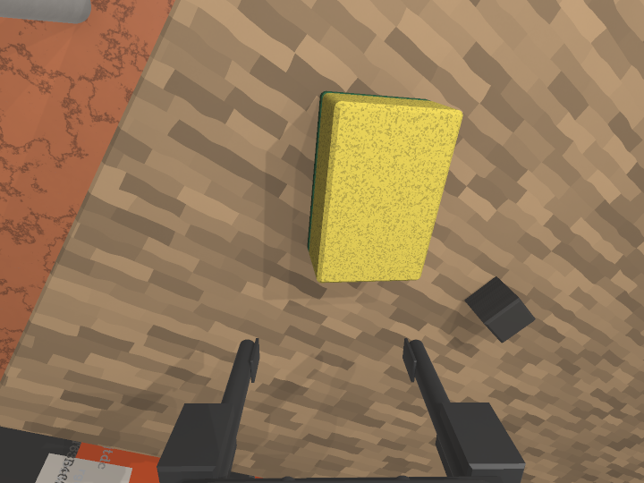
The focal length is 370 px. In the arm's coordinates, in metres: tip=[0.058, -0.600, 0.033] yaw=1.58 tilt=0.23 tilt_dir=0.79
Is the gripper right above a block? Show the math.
Block: pixel (500, 309)
Spot straight below the gripper: (316, 292)
Error right in the image: about 0.113 m
Error up in the image: about -0.008 m
Image right, in the arm's axes = (cos(yaw), sin(yaw)) = (cos(1.58), sin(1.58)) = (-0.009, 1.000)
Image up, in the arm's axes = (-sin(yaw), cos(yaw)) = (-1.000, -0.009)
Move = error right * image right + error up * image up = 0.113 * (-0.009, 1.000) + (-0.008) * (-1.000, -0.009) = (0.007, 0.113) m
Target = tip + move = (0.058, -0.600) + (0.007, 0.113) = (0.065, -0.487) m
Length of the move = sqrt(0.007^2 + 0.113^2) = 0.113 m
Lined up (within 0.02 m)? 0.113 >= 0.02, so no
